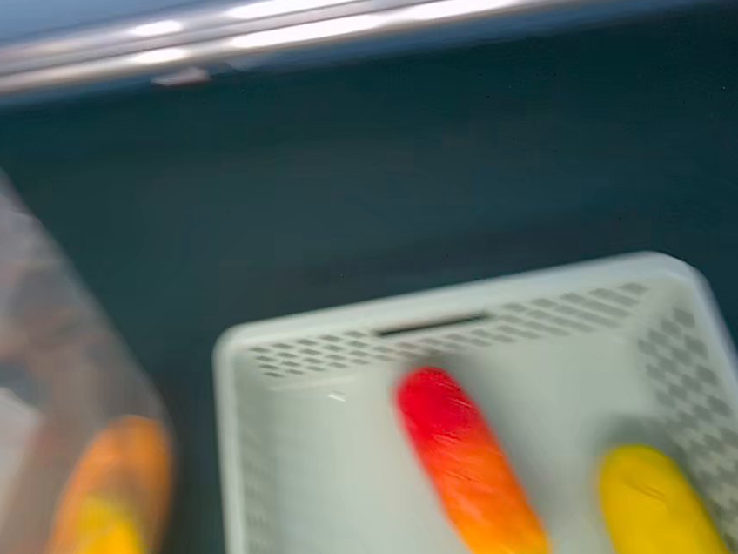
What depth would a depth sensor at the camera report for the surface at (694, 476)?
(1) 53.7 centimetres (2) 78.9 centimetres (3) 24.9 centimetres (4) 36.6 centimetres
(4) 36.6 centimetres
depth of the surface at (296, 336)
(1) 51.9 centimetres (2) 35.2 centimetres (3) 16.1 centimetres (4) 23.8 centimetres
(2) 35.2 centimetres
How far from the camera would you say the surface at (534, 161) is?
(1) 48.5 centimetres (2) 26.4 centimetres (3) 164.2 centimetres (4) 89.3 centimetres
(1) 48.5 centimetres
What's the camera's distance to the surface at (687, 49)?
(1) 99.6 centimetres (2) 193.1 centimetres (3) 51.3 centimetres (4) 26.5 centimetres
(3) 51.3 centimetres
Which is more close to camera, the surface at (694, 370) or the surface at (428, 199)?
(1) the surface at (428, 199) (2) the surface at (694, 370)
(2) the surface at (694, 370)
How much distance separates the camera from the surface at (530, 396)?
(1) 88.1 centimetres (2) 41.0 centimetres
(2) 41.0 centimetres
